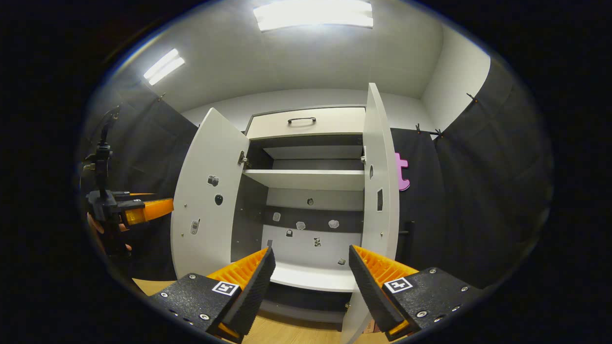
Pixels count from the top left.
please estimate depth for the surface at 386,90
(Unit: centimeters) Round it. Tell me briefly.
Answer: In camera coordinates, the surface at 386,90 has a depth of 214 cm.
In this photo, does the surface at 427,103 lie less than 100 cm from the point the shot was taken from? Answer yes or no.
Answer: No.
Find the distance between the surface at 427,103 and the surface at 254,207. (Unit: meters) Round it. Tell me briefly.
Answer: distance from the surface at 427,103 to the surface at 254,207 is roughly 2.93 m
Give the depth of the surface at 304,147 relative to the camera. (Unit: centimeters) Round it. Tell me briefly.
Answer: The surface at 304,147 has a depth from the camera of 74 cm.
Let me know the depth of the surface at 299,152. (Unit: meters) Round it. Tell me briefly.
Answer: The surface at 299,152 has a depth from the camera of 0.81 m.
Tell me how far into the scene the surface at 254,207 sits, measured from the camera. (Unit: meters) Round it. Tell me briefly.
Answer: The z-distance from the camera to the surface at 254,207 is 0.76 m.
